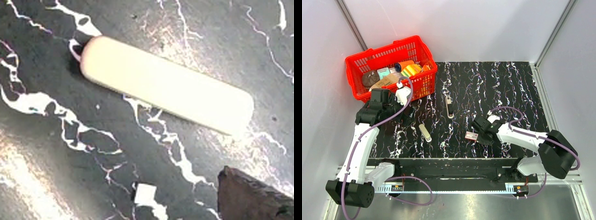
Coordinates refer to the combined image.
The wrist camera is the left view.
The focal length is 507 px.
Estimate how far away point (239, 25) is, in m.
0.337
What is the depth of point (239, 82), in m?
0.340
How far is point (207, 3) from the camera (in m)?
0.335
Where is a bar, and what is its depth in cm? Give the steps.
Pixel: (166, 85)
Opposite edges: (153, 106), (170, 61)
Size in pixels = √((170 − 153)² + (106 − 61)²) = 48 px
Real size ≈ 2.8 cm
Distance from the camera = focal length × real size ÷ size in pixels = 507 × 2.8 ÷ 48 = 29.6 cm
